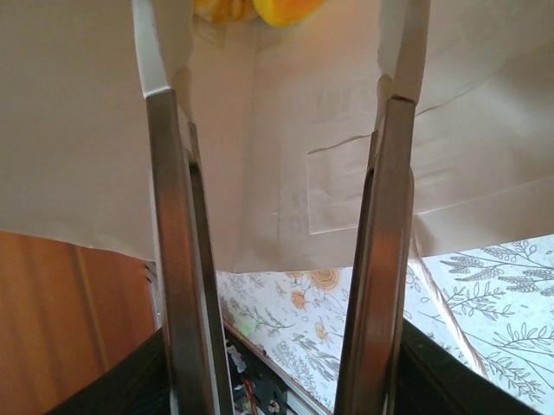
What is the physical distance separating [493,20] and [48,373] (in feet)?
2.566

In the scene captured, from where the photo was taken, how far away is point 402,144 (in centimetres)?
7.7

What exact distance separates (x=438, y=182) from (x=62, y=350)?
0.696 metres

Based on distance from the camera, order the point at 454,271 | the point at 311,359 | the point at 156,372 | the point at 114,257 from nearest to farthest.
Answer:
the point at 156,372 < the point at 454,271 < the point at 311,359 < the point at 114,257

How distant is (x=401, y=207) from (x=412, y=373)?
0.109 ft

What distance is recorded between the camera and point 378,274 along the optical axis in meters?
0.069

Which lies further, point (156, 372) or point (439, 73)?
point (439, 73)

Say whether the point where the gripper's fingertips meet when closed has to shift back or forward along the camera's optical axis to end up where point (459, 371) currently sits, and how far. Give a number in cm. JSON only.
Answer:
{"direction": "back", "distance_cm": 3.5}

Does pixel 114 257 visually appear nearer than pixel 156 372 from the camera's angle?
No

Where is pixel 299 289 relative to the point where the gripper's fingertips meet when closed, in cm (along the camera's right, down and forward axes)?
(1.9, 4.6, 24.0)

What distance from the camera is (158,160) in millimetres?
75

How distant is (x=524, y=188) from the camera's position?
168mm

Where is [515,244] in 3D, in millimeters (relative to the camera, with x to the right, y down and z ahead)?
(130, 18, 182)

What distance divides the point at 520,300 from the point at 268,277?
236mm

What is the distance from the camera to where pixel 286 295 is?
1.166 feet

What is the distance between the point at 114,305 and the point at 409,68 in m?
0.721

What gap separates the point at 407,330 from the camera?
7.4cm

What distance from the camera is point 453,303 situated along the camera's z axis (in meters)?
0.218

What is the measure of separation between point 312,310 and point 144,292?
502 mm

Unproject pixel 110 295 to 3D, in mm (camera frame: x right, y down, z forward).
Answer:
(-329, 166, 656)

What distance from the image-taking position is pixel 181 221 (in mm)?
72

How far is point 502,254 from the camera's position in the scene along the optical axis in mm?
188

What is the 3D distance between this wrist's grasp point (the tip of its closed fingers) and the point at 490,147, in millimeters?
148

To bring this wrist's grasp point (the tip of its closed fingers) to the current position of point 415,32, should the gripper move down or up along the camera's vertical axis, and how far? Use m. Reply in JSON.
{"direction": "up", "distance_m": 0.077}

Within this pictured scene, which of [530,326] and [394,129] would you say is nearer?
[394,129]

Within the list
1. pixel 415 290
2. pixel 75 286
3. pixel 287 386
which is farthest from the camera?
pixel 75 286

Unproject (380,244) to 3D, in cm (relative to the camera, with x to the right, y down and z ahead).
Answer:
(2.1, 0.7, 7.1)
